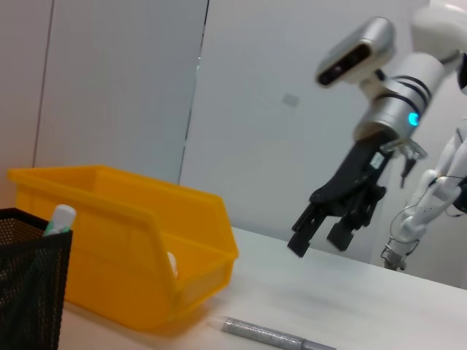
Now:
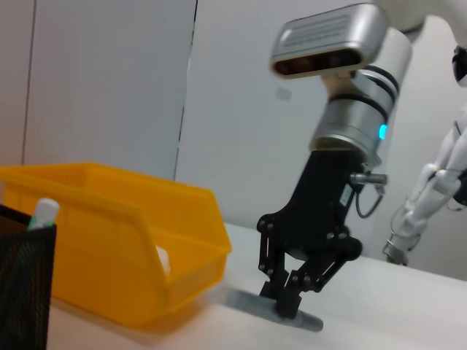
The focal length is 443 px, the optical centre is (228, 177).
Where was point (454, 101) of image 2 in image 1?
[456, 108]
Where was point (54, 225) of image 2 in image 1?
[70, 231]
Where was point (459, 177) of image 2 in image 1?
[459, 184]
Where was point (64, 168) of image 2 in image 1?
[74, 171]
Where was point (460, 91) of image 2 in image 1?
[463, 99]
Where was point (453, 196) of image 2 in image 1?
[453, 202]
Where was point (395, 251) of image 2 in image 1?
[393, 255]
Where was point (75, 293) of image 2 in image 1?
[85, 295]
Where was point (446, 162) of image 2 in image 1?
[447, 169]
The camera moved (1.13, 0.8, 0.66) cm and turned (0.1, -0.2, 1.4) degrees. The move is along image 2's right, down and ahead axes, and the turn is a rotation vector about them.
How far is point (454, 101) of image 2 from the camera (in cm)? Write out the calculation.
Match in image 1: (456, 108)
Lens distortion: small
Without the rotation = (456, 108) rotated by (-0.1, 0.2, -1.4) degrees = (456, 103)
Parallax in x = 456 − 454 = 2 px, too small to triangulate
Estimated depth ≈ 224.0 cm
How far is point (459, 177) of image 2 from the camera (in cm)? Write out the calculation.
Match in image 1: (459, 184)
Lens distortion: small
Without the rotation = (459, 184) rotated by (-0.1, 0.2, -1.4) degrees = (461, 179)
Parallax in x = 461 − 459 = 2 px, too small to triangulate
Estimated depth ≈ 176.0 cm
